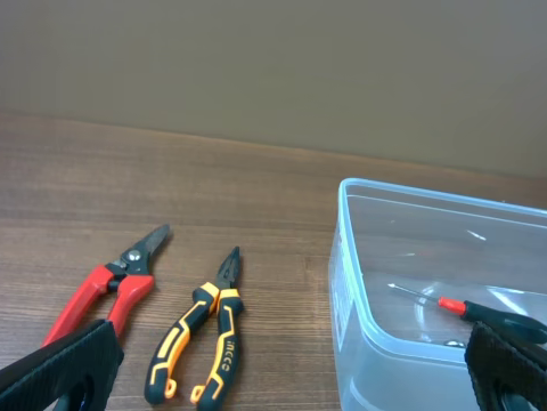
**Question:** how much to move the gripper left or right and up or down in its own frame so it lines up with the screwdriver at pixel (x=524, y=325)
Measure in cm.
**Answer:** 20.9 centimeters right and 17.3 centimeters down

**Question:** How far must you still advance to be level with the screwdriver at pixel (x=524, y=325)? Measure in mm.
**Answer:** 183 millimeters

